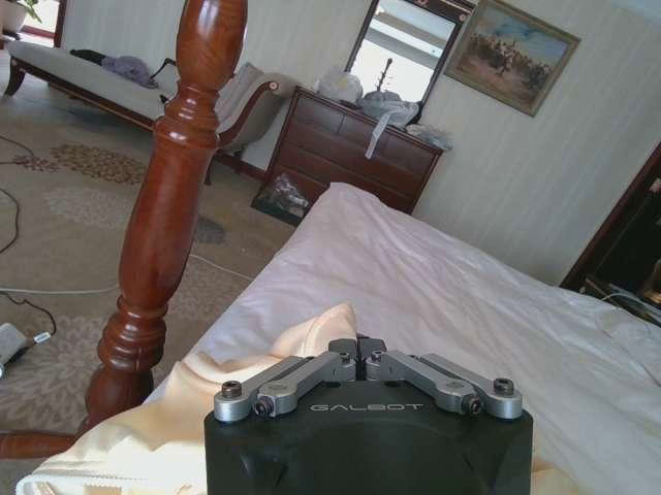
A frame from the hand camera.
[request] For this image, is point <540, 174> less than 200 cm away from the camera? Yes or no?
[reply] no
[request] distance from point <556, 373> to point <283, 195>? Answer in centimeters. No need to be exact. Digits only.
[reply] 249
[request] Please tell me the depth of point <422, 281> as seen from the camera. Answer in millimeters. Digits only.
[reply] 1039
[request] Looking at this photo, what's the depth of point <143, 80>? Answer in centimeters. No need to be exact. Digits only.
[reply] 325
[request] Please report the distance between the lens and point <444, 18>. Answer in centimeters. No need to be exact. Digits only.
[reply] 306
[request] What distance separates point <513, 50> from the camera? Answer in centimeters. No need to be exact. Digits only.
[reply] 311
